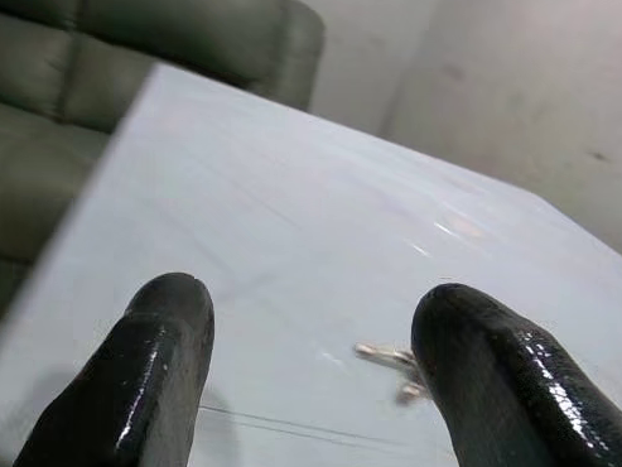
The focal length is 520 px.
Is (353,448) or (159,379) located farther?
(353,448)

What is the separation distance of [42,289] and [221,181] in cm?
23.0

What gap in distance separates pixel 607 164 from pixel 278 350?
3.143ft

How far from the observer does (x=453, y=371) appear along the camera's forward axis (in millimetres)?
88

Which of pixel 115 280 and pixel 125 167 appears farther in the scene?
pixel 125 167

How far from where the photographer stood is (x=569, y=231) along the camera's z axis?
834 mm

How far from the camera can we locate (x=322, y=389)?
23.3cm

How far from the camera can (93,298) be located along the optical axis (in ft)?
0.74

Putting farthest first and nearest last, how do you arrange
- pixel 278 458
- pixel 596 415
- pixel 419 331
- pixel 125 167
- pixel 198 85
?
1. pixel 198 85
2. pixel 125 167
3. pixel 278 458
4. pixel 419 331
5. pixel 596 415

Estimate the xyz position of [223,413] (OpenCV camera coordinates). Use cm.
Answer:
(-3.4, 7.0, 19.4)

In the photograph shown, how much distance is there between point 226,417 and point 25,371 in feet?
0.24

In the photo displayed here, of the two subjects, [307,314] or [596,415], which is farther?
[307,314]

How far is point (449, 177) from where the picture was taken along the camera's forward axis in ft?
2.77

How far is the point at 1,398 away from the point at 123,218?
159mm

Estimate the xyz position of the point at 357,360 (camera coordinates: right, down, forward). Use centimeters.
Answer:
(2.4, 6.6, 26.6)

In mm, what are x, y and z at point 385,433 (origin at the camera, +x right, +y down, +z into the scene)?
(32, 87, 223)

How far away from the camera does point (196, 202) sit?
37.2 cm

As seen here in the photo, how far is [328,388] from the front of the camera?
0.24m

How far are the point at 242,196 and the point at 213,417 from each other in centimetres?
25.2

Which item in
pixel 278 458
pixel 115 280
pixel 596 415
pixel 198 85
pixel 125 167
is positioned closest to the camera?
pixel 596 415

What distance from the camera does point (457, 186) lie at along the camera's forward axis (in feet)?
2.66

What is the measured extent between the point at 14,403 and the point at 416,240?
393mm

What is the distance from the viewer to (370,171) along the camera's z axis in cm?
70.6
